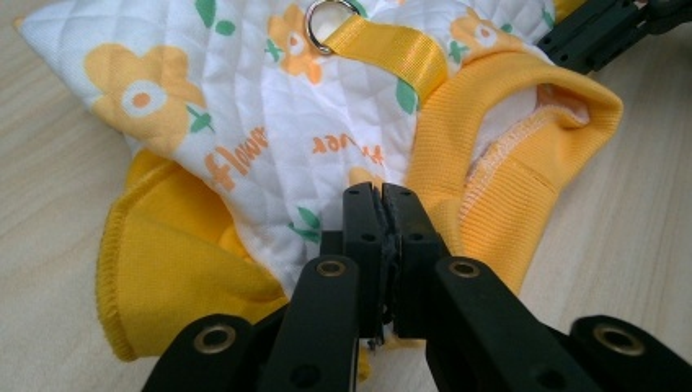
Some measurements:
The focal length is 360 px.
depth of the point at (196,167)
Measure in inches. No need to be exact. approx. 4 inches
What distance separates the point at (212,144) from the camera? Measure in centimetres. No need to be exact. approx. 9 centimetres
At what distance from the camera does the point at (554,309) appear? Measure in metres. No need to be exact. approx. 0.13 metres
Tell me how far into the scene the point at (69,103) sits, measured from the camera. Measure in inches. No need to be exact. approx. 5 inches
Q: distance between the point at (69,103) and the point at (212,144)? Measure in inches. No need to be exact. approx. 3 inches
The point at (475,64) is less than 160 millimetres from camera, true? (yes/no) yes
